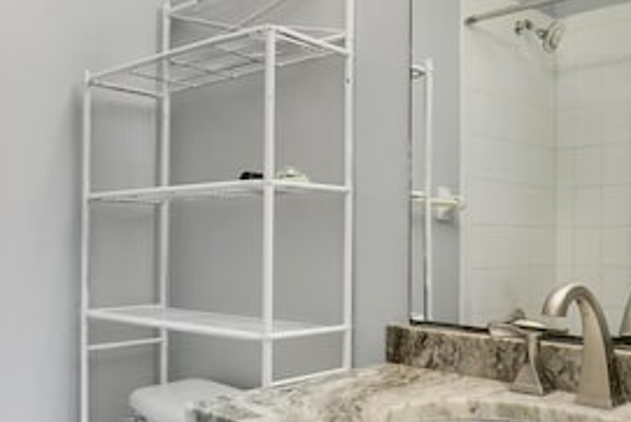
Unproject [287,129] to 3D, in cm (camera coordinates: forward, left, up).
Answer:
(154, 7, 18)

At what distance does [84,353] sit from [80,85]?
670 mm

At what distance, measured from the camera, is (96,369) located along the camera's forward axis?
64.2 inches

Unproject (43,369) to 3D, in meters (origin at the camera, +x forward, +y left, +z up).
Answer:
(1.52, 0.67, -0.39)

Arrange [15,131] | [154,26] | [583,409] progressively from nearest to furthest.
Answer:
[583,409] < [15,131] < [154,26]

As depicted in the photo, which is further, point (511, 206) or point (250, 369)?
point (250, 369)

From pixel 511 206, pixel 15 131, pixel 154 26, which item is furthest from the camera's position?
pixel 154 26

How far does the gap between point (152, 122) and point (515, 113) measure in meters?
0.96

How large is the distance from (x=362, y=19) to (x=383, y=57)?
97 mm

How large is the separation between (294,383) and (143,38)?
3.52ft

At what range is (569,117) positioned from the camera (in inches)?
46.8

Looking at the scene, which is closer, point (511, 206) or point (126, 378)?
point (511, 206)

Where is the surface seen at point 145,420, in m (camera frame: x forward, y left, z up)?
(1.41, 0.38, -0.46)

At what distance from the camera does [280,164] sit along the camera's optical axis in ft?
5.07

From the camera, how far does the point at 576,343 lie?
1.16 m

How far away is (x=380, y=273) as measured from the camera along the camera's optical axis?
1394 millimetres

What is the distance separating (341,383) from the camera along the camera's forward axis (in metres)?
1.16

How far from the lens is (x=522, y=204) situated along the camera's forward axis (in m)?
1.24

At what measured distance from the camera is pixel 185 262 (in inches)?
69.1

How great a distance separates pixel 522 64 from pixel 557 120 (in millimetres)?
124

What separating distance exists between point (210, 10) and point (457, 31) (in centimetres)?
70

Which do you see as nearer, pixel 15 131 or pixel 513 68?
pixel 513 68

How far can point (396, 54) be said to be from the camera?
55.0 inches
